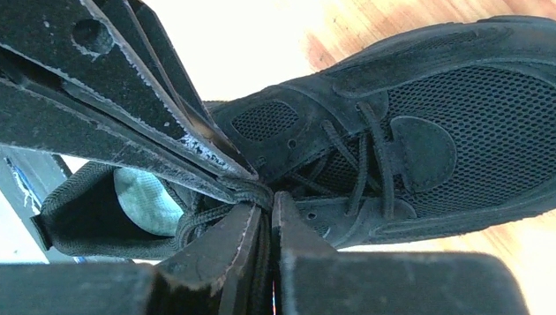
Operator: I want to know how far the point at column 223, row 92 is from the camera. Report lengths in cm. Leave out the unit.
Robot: 26
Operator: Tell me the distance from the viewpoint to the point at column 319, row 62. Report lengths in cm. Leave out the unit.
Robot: 22
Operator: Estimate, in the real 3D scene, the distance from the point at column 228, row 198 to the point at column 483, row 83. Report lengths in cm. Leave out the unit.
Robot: 10
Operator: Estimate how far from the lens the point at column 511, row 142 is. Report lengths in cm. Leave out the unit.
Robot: 13
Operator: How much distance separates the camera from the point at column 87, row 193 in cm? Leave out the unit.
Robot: 21
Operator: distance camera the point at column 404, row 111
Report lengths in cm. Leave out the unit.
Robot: 14
